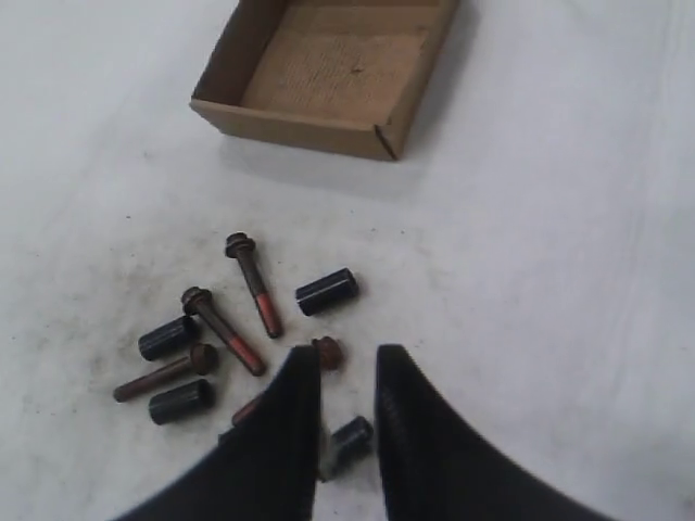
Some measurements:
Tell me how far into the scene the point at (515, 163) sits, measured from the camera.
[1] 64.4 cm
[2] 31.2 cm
2
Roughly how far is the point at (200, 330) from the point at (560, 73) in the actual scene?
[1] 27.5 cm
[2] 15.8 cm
1
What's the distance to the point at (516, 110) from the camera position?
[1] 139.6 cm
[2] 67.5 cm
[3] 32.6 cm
3
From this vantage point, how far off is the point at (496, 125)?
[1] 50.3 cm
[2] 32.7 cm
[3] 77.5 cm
2
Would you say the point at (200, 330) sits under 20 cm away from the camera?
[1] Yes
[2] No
2
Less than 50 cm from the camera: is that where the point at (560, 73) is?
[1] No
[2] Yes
2
